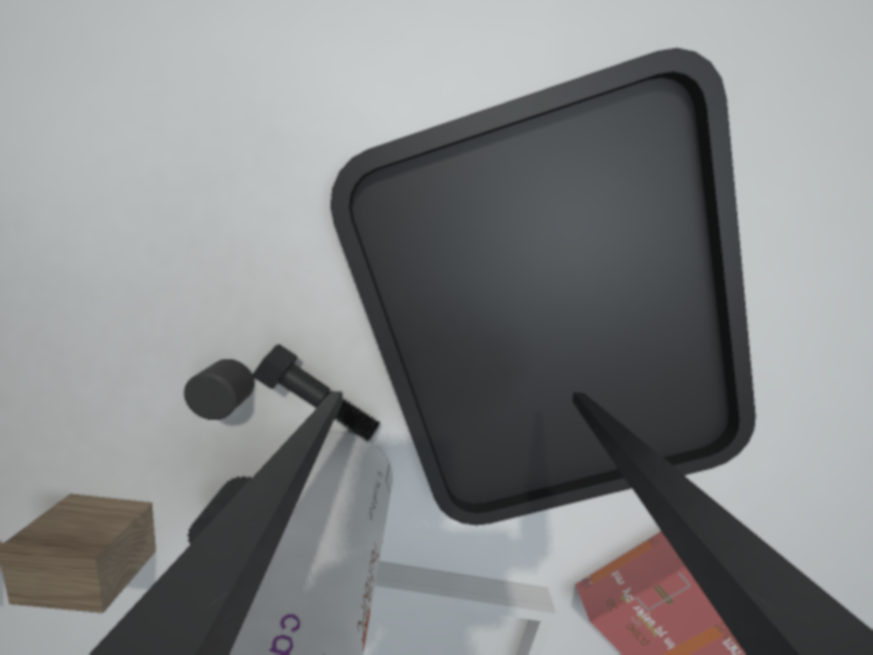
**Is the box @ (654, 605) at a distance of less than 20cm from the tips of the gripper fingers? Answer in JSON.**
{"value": true}

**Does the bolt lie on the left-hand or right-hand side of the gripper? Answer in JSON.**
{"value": "left"}

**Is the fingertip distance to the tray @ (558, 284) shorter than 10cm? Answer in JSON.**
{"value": true}

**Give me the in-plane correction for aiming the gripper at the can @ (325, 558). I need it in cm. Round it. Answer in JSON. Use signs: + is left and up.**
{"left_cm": 4, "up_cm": -4}

